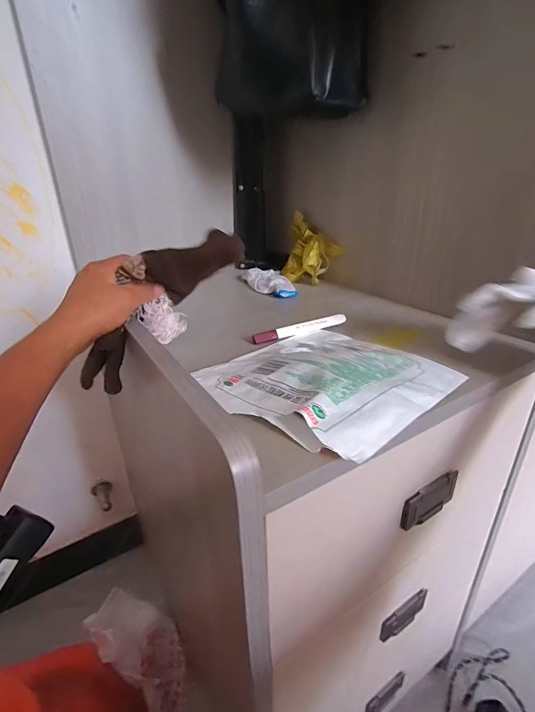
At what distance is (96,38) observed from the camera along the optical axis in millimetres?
542

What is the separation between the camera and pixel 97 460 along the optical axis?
0.85 metres

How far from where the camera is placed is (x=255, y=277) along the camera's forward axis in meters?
0.66

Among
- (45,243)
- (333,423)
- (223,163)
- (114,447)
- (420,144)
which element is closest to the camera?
(333,423)

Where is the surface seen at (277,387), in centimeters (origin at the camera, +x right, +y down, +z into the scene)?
(0.8, 2.7, 30.9)

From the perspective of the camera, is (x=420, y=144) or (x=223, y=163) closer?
(x=420, y=144)

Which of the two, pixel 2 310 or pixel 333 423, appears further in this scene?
pixel 2 310

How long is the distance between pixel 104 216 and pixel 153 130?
0.17m

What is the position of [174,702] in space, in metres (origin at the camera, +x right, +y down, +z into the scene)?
(-0.164, 0.609, 0.654)

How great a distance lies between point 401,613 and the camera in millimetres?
434

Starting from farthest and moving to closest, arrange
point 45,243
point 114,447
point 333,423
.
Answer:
point 114,447 > point 45,243 > point 333,423

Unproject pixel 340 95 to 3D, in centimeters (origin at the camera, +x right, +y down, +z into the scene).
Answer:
(9.4, -33.6, 47.9)

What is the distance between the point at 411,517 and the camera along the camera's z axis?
34.7 cm

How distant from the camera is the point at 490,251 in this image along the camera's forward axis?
1.402ft

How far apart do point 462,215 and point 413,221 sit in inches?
2.81

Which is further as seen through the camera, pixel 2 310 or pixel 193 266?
pixel 2 310

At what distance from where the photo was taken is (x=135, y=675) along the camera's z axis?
636 millimetres

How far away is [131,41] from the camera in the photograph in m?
0.57

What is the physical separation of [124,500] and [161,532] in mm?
117

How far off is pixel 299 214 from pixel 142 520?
2.614ft

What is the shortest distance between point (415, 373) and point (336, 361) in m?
0.07

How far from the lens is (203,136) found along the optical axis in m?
0.66

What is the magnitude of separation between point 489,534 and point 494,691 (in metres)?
0.33
